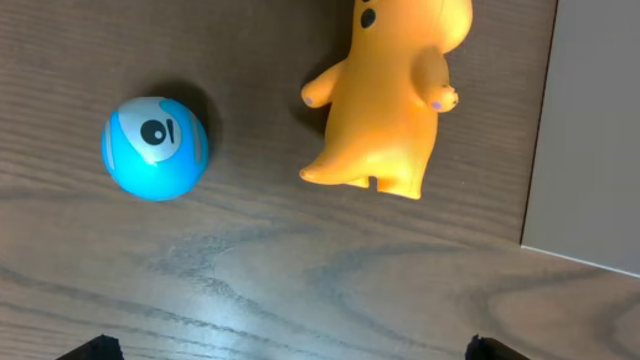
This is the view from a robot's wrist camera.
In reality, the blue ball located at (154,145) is 5.5 cm wide.
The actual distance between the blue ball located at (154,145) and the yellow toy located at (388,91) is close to 12.4 cm.
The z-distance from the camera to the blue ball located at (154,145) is 20.7 cm.
